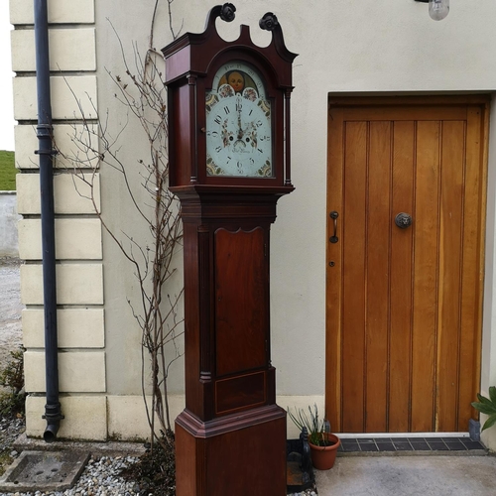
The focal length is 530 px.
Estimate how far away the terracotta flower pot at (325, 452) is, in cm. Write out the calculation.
Opposite edges: (324, 432), (324, 470)
Real span ~ 22.4 cm
Apparent span = 470 - 432 = 38 px
Distance = focal length * real span / apparent span = 530 * 22.4 / 38 = 312.4 cm
